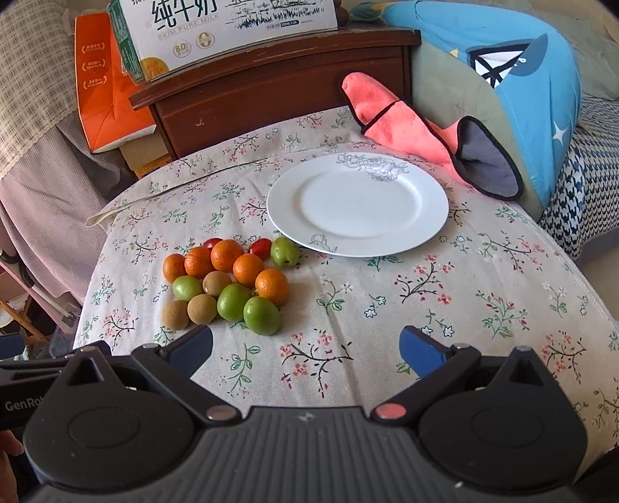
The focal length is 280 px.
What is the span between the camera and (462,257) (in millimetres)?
249

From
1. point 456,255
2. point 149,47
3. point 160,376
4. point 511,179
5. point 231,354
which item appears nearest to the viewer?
point 160,376

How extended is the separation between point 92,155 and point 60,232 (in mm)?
189

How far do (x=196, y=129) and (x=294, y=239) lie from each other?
0.309 m

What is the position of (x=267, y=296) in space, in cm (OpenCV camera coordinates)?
(-3.0, 2.9, 23.3)

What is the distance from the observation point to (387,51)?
1.261ft

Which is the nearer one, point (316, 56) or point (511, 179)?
point (511, 179)

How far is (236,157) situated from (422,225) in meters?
0.309

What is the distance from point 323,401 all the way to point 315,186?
252mm

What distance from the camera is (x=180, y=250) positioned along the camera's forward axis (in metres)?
0.329

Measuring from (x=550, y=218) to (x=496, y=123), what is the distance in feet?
0.502

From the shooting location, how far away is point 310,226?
291 millimetres

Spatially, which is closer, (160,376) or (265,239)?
(160,376)

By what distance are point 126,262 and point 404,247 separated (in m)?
0.340

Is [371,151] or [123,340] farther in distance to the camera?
[371,151]

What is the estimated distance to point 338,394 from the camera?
189mm

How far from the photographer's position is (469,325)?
0.672ft

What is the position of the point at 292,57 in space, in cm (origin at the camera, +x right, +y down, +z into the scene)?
(-1.9, -31.0, 36.1)

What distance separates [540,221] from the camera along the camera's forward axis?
0.302 meters

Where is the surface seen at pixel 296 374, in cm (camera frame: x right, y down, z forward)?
(-0.7, 8.6, 20.6)

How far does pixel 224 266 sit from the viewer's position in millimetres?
272

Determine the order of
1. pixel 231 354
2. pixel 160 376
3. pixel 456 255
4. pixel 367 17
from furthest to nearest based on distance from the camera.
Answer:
pixel 367 17 > pixel 456 255 > pixel 231 354 > pixel 160 376

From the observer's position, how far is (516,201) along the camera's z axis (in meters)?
0.291
